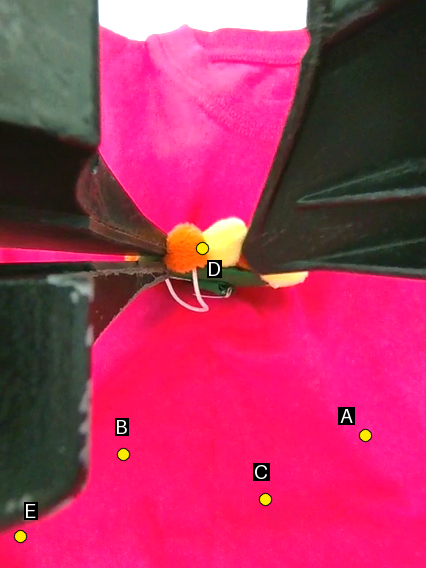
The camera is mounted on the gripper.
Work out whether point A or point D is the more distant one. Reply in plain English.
Point A, it's more distant.
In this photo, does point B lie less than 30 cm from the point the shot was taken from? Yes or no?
Yes.
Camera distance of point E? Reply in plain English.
About 15.8 cm.
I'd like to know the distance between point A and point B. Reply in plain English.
Looks like 10.1 cm.
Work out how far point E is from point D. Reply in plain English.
Roughly 14.1 cm.
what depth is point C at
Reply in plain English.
Depth: 15.4 cm.
